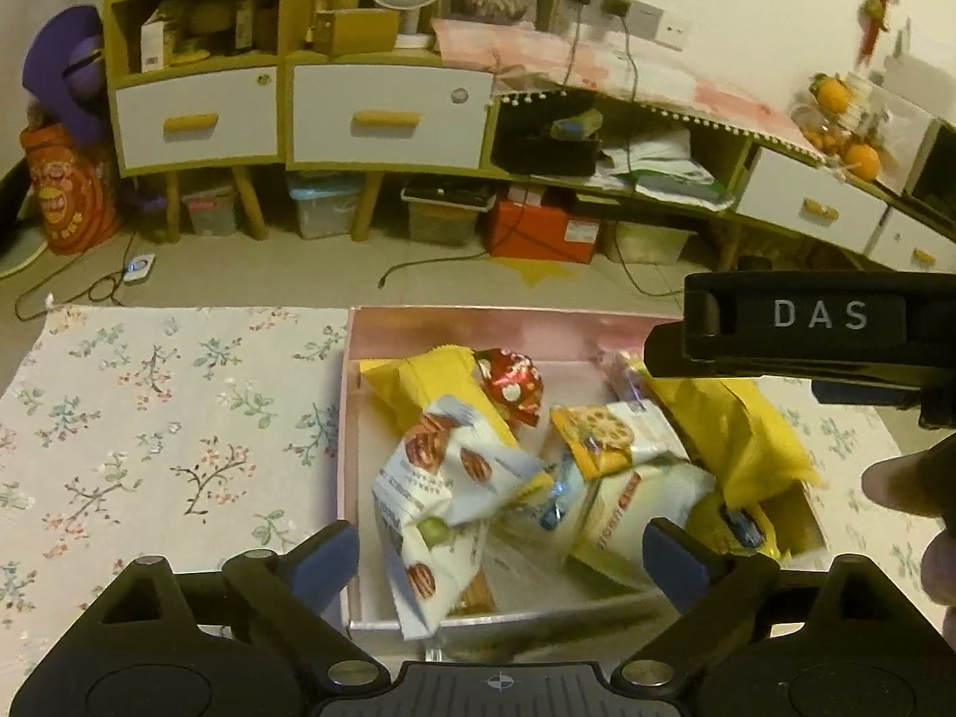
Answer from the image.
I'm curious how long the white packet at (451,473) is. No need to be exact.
72 millimetres.
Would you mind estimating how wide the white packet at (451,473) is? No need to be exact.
50 millimetres.
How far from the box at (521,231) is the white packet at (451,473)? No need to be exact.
912 millimetres.
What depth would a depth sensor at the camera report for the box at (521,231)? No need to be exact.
1003 millimetres.
